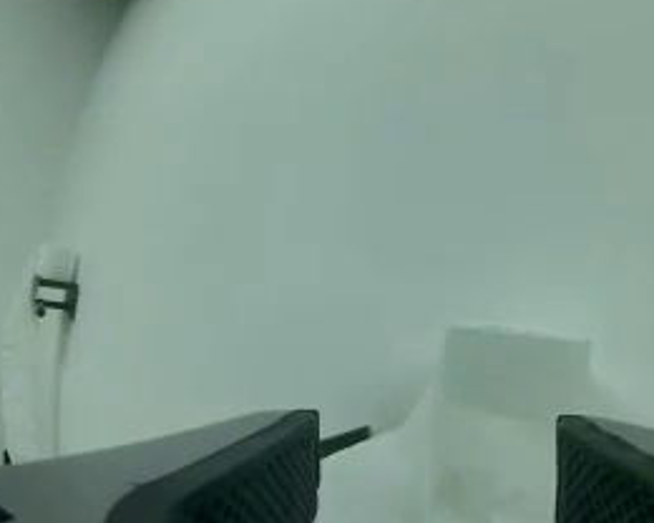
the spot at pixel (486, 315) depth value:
24 cm
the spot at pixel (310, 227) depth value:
37 cm
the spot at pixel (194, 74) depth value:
69 cm
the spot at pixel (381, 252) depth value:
31 cm
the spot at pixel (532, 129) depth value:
23 cm
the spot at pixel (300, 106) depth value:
42 cm
